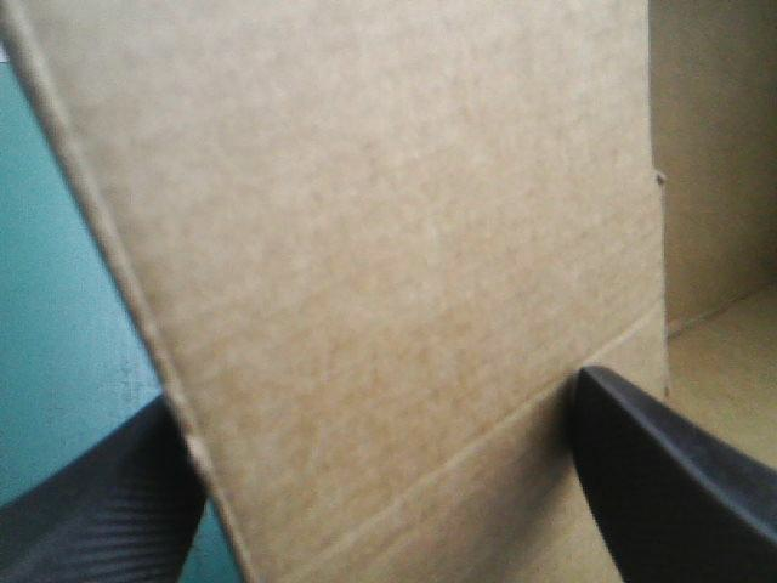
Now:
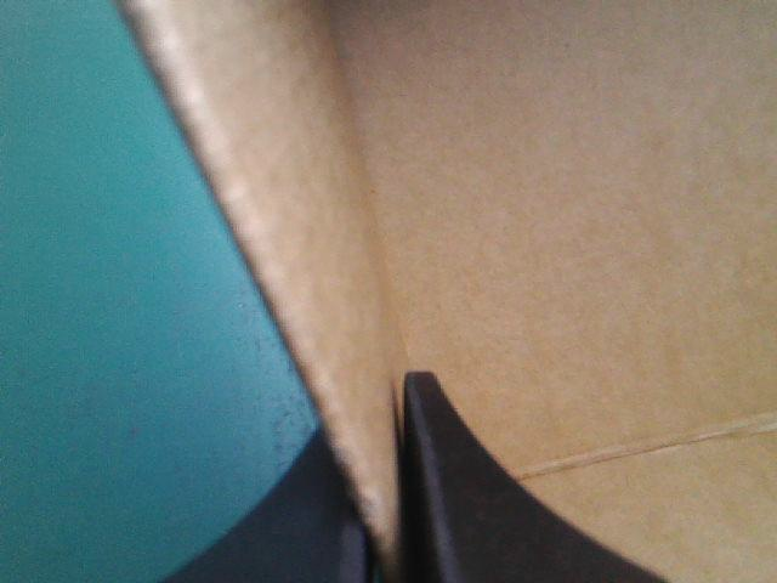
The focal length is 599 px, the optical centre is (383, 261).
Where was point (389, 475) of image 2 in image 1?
moved
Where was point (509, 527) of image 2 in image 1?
on the gripper
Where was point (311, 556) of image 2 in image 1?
on the gripper
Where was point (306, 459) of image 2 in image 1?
on the gripper
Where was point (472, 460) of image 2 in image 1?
on the gripper
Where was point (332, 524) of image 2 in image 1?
on the gripper
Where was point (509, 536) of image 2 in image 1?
on the gripper
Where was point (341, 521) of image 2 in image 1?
on the gripper
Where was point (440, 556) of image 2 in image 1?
on the gripper
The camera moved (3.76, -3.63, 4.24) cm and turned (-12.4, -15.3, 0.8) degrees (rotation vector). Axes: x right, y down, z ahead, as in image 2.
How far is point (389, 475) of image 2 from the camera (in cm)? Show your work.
Same point in image 1: it moved, so can't triangulate
Estimated depth ≈ 8.9 cm
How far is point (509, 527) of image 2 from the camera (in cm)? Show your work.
Same point in image 1: it moves with the camera, so can't triangulate
Estimated depth ≈ 6.7 cm
